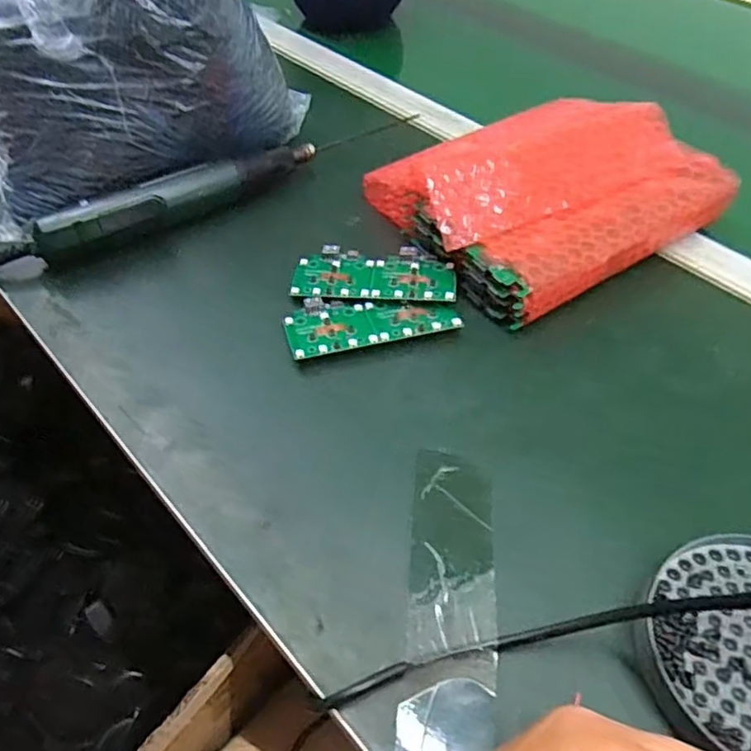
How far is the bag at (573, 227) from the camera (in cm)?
48.9
